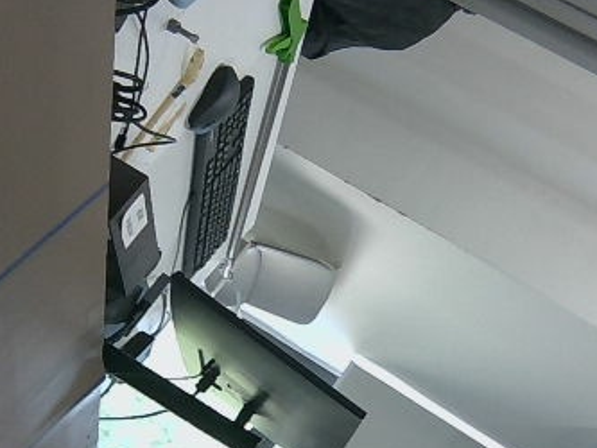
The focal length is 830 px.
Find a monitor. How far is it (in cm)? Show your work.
Position in the image: (269, 393)
Edge pixels: (174, 324), (344, 444)
Span in the image = √((344 − 174)² + (444 − 324)²) = 208 px
Physical span ≈ 31.2 cm
Distance = focal length × physical span ÷ span in the image = 830 × 31.2 ÷ 208 = 124.5 cm
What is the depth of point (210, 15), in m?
1.085
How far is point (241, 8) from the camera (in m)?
1.156
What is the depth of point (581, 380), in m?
2.455
